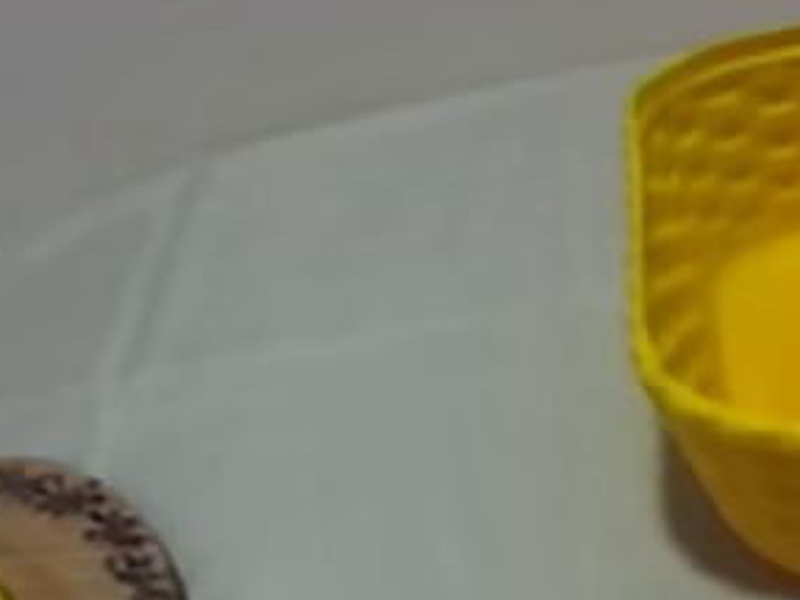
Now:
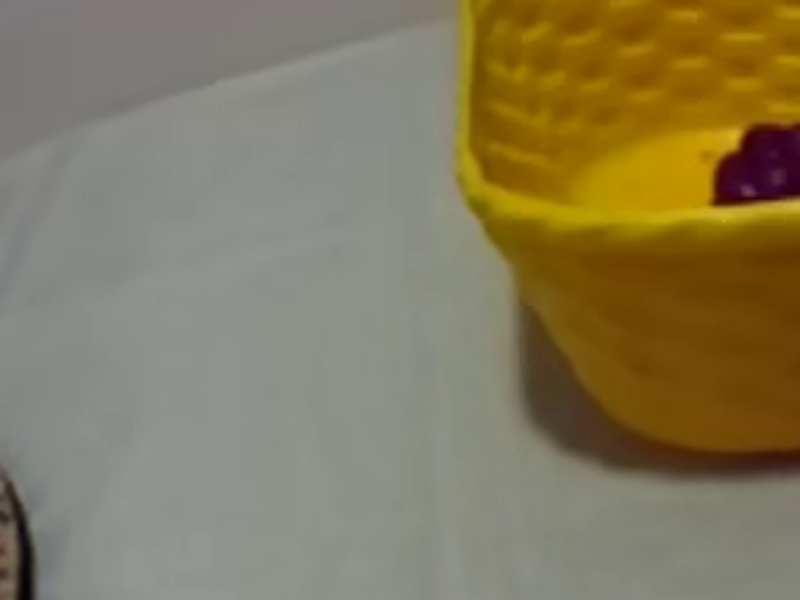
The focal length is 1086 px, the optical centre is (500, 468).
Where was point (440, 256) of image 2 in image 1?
[583, 349]
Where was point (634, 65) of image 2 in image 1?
[780, 166]
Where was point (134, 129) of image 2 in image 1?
[268, 164]
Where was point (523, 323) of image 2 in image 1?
[664, 432]
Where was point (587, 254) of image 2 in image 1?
[751, 448]
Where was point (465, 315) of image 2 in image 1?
[609, 417]
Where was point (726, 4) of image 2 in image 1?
out of view
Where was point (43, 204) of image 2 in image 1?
[179, 241]
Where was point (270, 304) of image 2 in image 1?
[419, 385]
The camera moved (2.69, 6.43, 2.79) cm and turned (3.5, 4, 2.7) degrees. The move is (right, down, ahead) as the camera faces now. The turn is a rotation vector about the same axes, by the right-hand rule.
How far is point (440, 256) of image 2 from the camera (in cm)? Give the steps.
Match in image 1: (583, 349)
Lens distortion: small
With the camera's turn undone = (583, 349) rotated by (-3.5, -4, -2.7) degrees = (503, 414)
Disparity in y = 414 - 256 = 158 px
Pixels from centre = 414 - 468 = -54 px
Depth = (focal length * move down - pixels from centre * move ahead) / disparity = (1086 * 6.43 - (-54) * 2.79) / 158 = (6982.98 - (-150.66)) / 158 = 7133.64 / 158 = 45.1 cm
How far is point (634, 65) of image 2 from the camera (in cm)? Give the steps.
Match in image 1: (780, 166)
Lens distortion: too large to triangulate
Depth ≈ 44.2 cm
